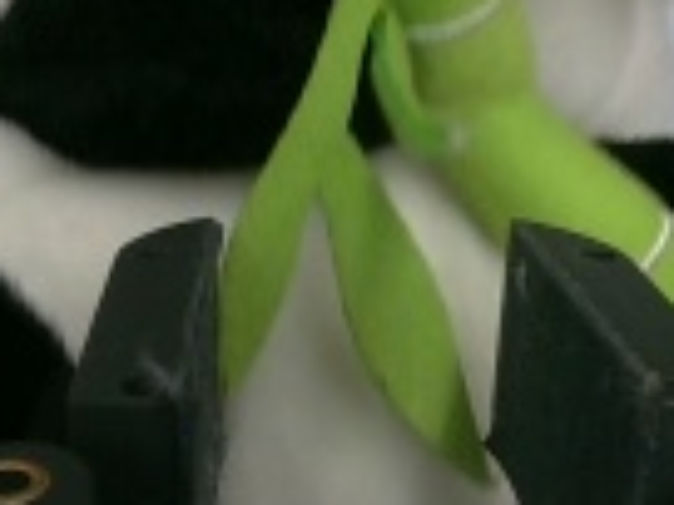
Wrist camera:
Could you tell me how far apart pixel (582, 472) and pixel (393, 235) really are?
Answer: 28 millimetres.
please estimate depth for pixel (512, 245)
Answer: 99 millimetres.
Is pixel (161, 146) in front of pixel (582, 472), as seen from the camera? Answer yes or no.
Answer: No.
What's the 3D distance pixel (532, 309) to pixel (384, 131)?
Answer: 31 millimetres.
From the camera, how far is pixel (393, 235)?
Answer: 99 millimetres.
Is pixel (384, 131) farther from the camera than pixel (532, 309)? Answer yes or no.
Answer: Yes.
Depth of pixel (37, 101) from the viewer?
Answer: 113 millimetres.
